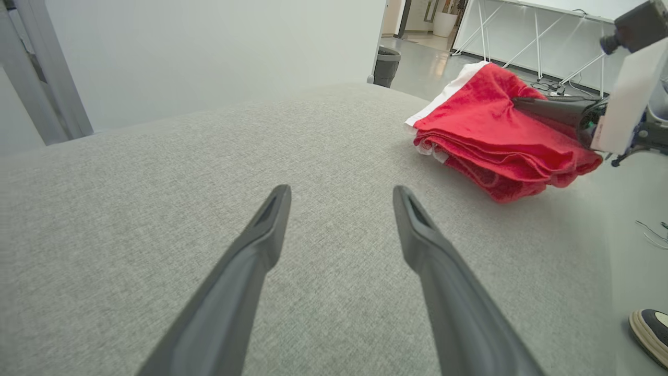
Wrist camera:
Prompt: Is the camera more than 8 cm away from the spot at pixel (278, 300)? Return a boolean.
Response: true

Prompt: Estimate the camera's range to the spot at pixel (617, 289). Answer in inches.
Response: 8.2 in

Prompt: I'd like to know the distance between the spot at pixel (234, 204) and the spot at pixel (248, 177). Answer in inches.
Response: 1.4 in

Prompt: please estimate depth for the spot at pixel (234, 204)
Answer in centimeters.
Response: 18.9 cm

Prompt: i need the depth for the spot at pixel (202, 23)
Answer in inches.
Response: 21.1 in

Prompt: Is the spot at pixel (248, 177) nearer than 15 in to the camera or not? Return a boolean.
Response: true

